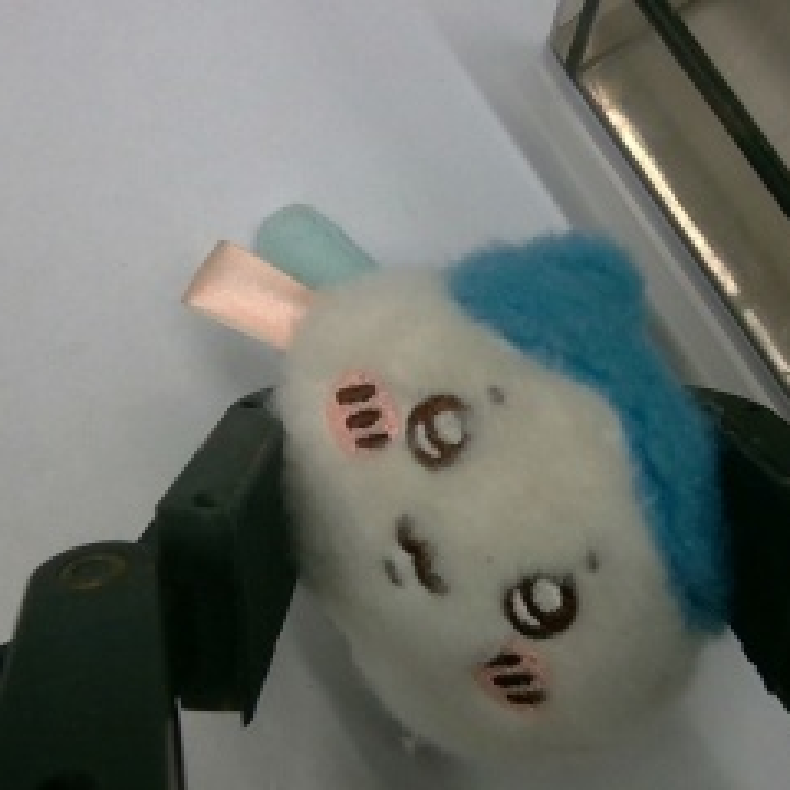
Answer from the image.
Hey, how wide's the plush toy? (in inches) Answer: Around 1.6 inches.
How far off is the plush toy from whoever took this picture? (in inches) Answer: Around 2.5 inches.
